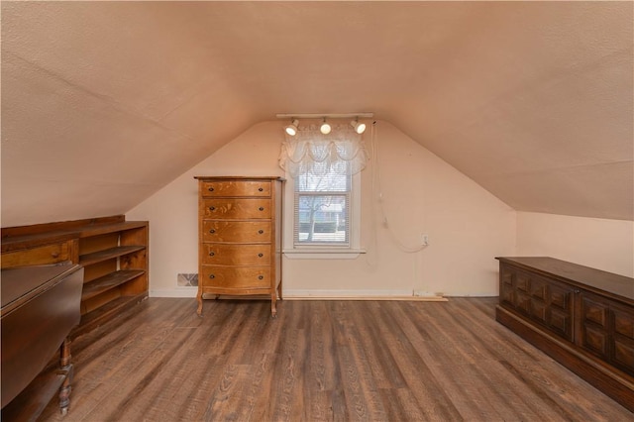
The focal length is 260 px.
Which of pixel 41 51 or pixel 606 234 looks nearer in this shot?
pixel 41 51

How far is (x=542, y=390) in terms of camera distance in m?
1.60

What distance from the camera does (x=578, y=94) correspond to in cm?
131

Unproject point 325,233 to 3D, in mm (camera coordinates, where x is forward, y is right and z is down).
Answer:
(3145, 104, 275)

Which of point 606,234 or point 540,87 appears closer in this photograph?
point 540,87

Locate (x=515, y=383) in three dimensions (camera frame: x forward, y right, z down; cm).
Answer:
(165, 129, 112)

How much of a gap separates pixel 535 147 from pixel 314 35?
171 centimetres

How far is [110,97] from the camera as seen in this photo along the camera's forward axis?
1402 millimetres

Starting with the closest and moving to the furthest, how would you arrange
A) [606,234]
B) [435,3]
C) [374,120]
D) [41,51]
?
[41,51]
[435,3]
[606,234]
[374,120]

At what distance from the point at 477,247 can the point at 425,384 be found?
2.04 meters

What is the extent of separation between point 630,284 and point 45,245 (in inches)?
164

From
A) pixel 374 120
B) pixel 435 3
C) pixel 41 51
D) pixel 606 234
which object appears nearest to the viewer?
pixel 41 51

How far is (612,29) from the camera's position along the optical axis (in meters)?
1.01

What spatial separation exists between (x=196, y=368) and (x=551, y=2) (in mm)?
2767

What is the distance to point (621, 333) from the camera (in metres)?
1.51

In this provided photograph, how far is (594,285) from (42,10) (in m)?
3.16

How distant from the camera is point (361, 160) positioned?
303 centimetres

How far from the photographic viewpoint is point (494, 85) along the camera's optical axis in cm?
158

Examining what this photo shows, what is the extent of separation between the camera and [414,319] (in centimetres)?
254

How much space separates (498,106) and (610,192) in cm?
102

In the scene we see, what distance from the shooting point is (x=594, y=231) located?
218cm

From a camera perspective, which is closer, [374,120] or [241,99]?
[241,99]

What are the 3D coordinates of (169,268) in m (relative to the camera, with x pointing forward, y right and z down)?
(3.07, -1.77, 0.70)
